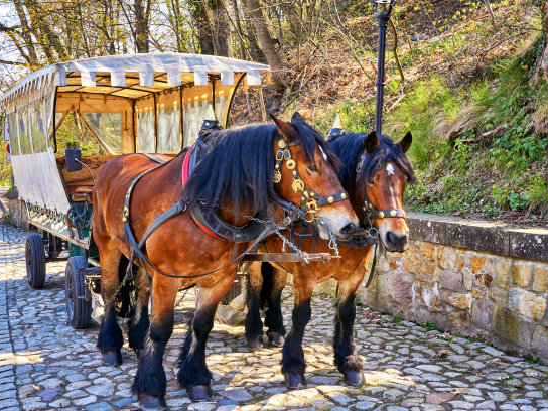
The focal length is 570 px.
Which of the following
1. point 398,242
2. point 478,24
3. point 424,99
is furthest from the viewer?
point 478,24

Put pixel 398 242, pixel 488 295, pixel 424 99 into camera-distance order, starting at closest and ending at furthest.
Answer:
pixel 398 242
pixel 488 295
pixel 424 99

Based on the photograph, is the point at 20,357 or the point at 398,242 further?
the point at 20,357

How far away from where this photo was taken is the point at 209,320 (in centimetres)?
384

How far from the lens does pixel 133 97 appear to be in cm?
806

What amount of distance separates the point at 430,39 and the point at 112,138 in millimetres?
6596

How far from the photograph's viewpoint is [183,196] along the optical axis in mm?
3490

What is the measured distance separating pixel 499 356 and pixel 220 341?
7.78 feet

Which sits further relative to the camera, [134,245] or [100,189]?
[100,189]

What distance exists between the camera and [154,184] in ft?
12.9

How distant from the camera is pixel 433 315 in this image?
5.40m

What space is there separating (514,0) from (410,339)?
7.44 metres

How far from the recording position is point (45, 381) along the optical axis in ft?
13.7

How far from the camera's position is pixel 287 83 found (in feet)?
40.2

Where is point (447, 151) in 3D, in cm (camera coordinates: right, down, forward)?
(208, -65, 677)

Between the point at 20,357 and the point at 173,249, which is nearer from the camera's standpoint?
the point at 173,249

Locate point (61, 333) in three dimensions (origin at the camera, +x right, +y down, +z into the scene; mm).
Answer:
(-2032, 1232, 5494)

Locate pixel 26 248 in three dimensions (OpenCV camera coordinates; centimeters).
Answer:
(-335, 58, 777)

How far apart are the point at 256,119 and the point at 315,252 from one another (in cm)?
882

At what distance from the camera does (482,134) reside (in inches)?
255

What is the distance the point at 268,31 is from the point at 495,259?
839 cm

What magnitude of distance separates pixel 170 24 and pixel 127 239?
1169cm

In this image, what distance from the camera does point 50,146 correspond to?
19.9 ft
